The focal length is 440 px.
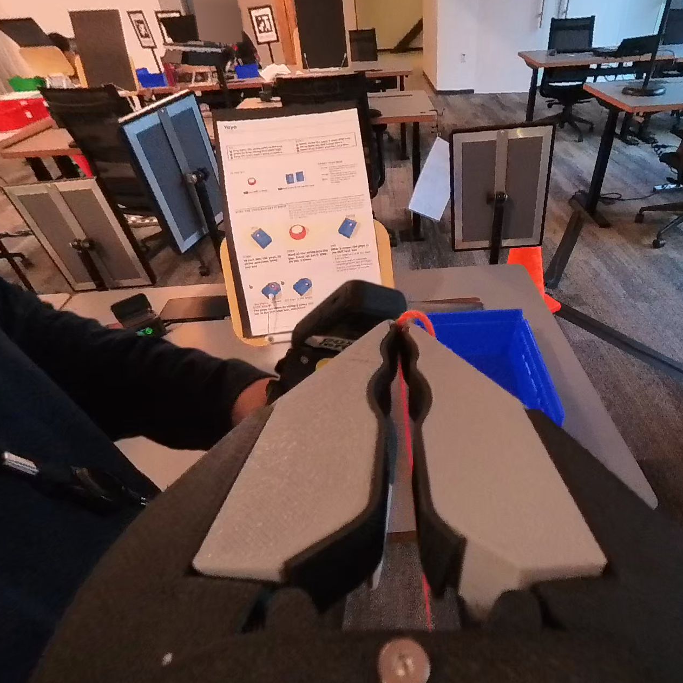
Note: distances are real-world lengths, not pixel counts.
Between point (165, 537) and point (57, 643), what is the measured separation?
0.055ft

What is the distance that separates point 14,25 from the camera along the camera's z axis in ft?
13.208

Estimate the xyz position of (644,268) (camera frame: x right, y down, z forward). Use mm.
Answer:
(1825, -427, 2402)

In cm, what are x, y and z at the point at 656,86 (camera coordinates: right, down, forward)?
(202.5, -161.4, 261.7)

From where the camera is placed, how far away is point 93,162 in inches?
108.10

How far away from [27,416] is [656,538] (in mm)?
335

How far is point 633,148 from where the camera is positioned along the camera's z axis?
409.1 centimetres

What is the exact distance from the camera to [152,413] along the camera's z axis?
1.430ft

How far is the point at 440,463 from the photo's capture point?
0.259 feet

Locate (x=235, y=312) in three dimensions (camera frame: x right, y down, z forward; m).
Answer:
(-0.207, -0.053, 0.947)

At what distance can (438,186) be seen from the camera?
2.764 meters

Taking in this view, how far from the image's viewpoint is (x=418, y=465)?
0.259 feet

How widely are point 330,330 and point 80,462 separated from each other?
7.43 inches

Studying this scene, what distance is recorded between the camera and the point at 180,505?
7.6cm

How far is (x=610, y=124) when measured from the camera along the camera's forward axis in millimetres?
2696

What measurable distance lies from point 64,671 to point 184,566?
0.053 ft
